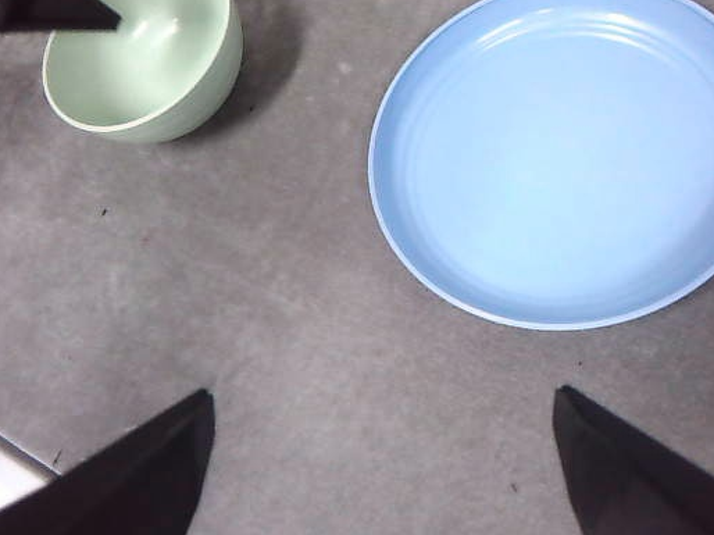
Q1. Tell me the distance between the camera and the surface at [322, 373]. [inches] Digits only.
A1. 13.6

Q2. How far does the surface at [327, 382] lie from the point of view of this shot, in inches? Digits only.
A2. 13.5

Q3. For this image, is the surface at [272, 321] less than 10 in away from the camera? (Y/N)
A3. N

Q4. Camera-to-surface at [32, 489] range, in inches? Digits only.
A4. 15.0

